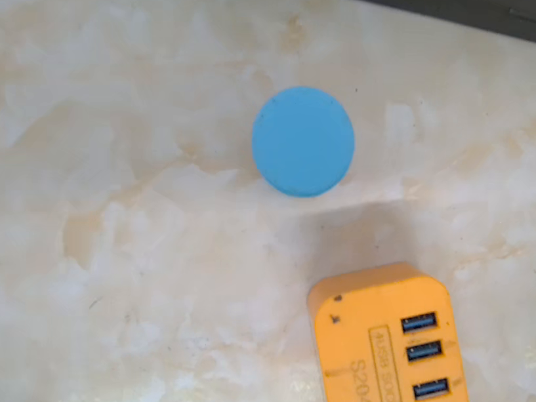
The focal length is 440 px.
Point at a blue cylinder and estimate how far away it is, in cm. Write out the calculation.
Position in the image: (302, 141)
Edges: (251, 141), (354, 141)
Span in the image = 354 - 251 = 103 px
True span ≈ 2.9 cm
Distance = focal length * true span / span in the image = 440 * 2.9 / 103 = 12.4 cm
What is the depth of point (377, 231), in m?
0.18
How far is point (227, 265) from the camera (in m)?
0.18
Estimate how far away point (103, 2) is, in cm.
17.7
